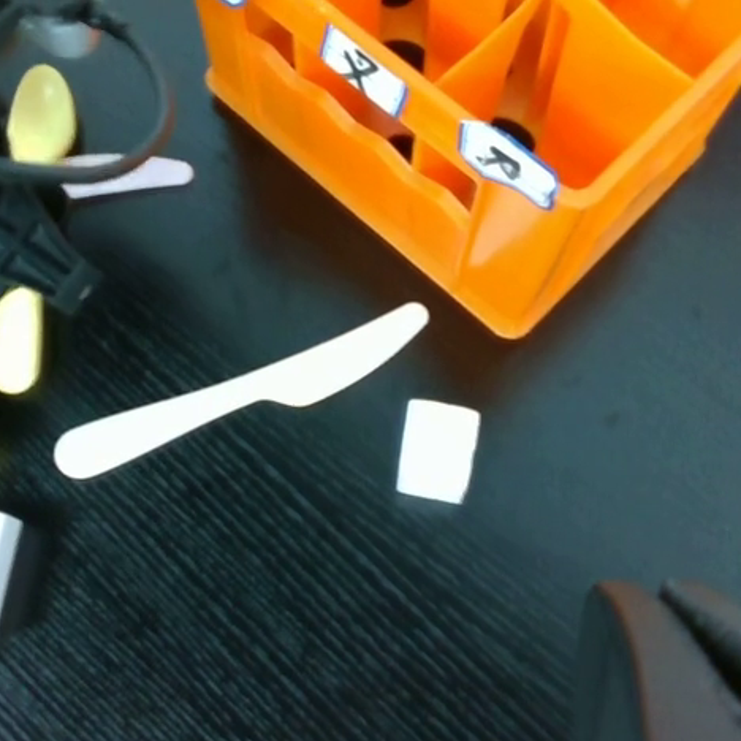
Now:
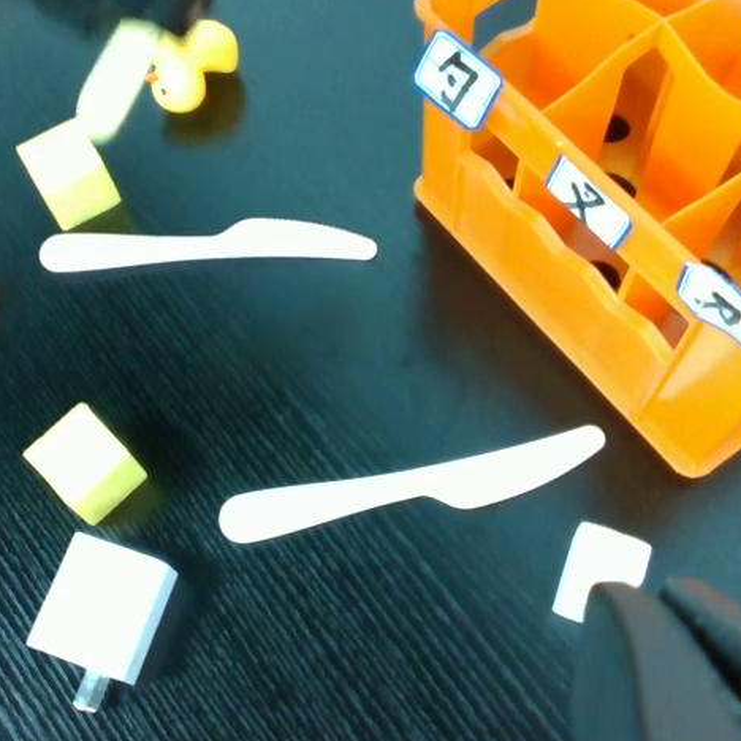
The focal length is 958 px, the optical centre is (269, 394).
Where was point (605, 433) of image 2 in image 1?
[428, 308]
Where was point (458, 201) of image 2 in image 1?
[250, 90]
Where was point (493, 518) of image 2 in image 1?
[330, 410]
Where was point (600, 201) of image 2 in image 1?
[374, 68]
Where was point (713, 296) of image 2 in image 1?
[491, 152]
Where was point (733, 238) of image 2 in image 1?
[525, 91]
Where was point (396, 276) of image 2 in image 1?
[203, 178]
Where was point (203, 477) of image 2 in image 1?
[32, 417]
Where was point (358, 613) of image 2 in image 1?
[210, 527]
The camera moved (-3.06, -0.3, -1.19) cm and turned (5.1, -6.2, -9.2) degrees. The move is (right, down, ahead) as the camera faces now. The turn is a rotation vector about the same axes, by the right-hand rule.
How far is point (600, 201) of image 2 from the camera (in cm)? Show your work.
Same point in image 1: (374, 68)
Lens distortion: small
Corrected for the turn = (374, 68) rotated by (-5.1, 6.2, 9.2) degrees = (520, 184)
Shift in x = 520 - 600 = -80 px
Pixels from centre = 520 - 269 = 251 px
Depth = (focal length · move right - pixels from centre · move ahead) / shift = (958 · (-3.06) - 251 · (-1.19)) / (-80) = (-2931.48 - (-298.69)) / (-80) = -2632.79 / (-80) = 32.9 cm
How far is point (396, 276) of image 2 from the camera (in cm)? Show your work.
Same point in image 1: (203, 178)
Lens distortion: small
Corrected for the turn = (203, 178) rotated by (-5.1, 6.2, 9.2) degrees = (335, 266)
Shift in x = 335 - 396 = -61 px
Pixels from centre = 335 - 269 = 66 px
Depth = (focal length · move right - pixels from centre · move ahead) / shift = (958 · (-3.06) - 66 · (-1.19)) / (-61) = (-2931.48 - (-78.54)) / (-61) = -2852.94 / (-61) = 46.8 cm
